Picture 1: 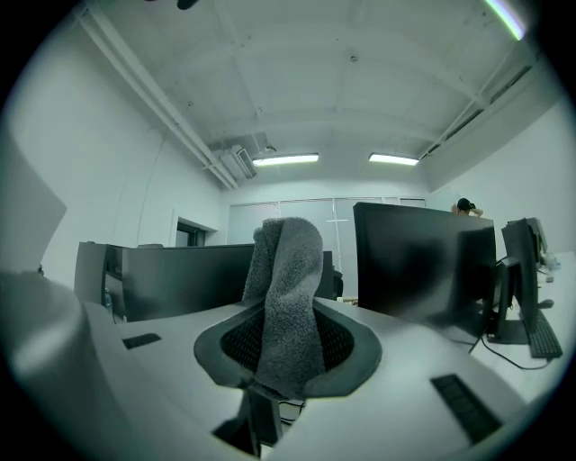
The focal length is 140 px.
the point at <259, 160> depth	2.3 metres
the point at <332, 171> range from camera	3.0 metres
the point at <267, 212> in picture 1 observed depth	3.0 metres
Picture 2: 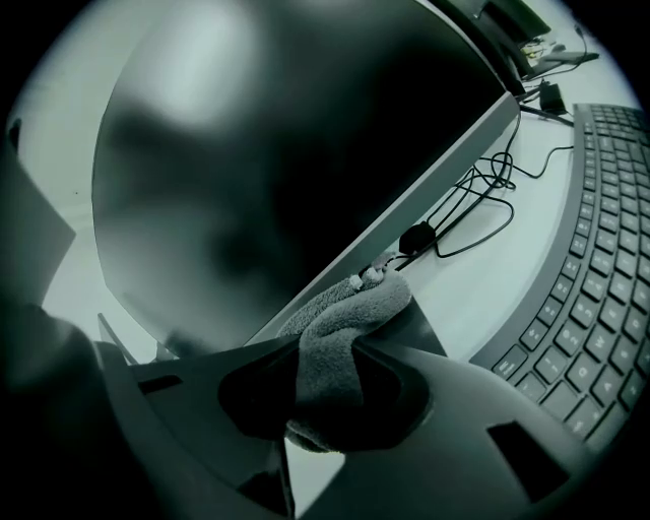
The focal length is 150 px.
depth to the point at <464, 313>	0.1 metres
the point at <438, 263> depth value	0.2 metres
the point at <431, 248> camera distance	0.2 metres
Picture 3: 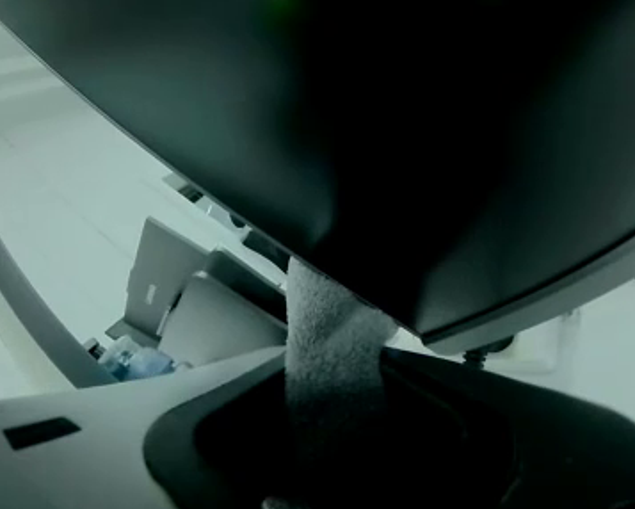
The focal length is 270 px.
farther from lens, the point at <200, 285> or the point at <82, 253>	The point at <82, 253>
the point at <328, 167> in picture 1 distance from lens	3.0 metres
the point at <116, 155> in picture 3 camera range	1.6 metres
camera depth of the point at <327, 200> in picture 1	2.9 metres
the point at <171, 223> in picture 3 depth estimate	1.6 metres
